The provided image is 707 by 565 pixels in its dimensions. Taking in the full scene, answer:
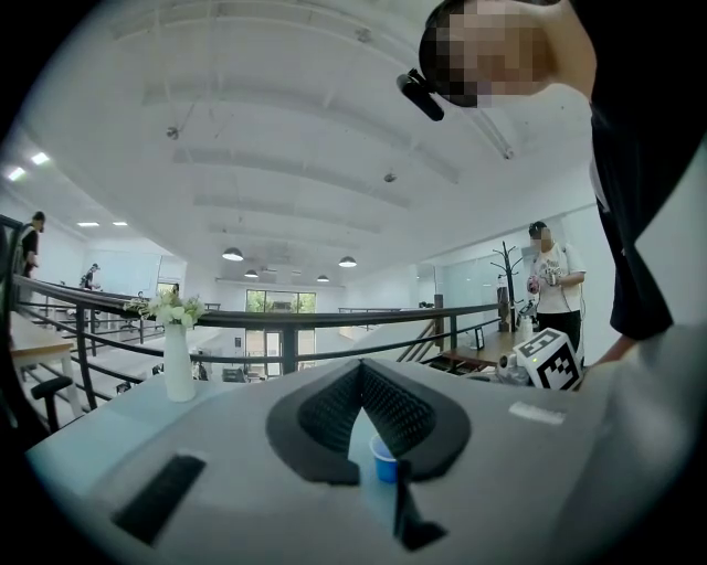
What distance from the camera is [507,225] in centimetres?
251.6

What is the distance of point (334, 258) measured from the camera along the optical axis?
21.606ft

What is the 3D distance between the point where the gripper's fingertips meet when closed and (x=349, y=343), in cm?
696.6

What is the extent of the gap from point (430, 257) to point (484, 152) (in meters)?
2.81

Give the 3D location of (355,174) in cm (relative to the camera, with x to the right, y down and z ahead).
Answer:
(-4.9, -230.2, 327.4)

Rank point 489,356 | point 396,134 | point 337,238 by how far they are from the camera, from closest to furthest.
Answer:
point 489,356, point 396,134, point 337,238

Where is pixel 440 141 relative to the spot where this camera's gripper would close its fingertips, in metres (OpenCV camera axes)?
(1.399, -2.427, 2.077)

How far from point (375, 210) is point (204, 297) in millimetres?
6512

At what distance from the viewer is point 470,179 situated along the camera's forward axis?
9.539ft

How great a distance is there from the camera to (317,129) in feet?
7.04

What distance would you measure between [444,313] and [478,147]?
306.9 centimetres

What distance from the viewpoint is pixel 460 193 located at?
326.1 centimetres

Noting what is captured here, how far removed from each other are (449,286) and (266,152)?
19.923 ft

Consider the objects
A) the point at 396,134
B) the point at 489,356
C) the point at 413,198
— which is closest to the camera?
the point at 489,356

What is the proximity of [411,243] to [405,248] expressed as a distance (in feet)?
0.79

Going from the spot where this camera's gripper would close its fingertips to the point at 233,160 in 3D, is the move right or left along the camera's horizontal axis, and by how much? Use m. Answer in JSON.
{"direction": "left", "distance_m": 2.462}

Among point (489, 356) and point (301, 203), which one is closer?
point (489, 356)

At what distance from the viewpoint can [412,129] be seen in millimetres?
2051

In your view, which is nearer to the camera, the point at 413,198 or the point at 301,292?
the point at 413,198

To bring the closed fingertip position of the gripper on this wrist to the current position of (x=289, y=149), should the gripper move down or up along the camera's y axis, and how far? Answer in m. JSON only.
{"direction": "up", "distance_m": 2.498}

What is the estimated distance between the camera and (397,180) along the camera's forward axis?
3.38 metres

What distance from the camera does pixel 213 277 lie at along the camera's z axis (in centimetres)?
546.0

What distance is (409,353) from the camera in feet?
10.43

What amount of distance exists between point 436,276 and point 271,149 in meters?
5.68

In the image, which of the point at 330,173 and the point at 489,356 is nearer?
the point at 489,356

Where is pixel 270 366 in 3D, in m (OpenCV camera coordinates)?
(-3.826, 3.787, 6.389)

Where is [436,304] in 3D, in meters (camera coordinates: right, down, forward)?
(1.789, 0.523, 3.548)
